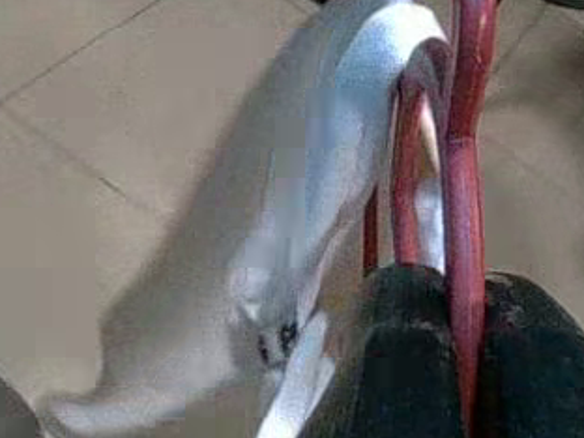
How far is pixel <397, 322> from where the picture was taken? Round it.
7 centimetres

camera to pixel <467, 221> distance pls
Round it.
8 centimetres

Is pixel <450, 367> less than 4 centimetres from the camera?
No

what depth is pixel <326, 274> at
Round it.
17 centimetres

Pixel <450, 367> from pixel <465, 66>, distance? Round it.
3 centimetres

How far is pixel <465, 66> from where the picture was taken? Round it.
8 centimetres

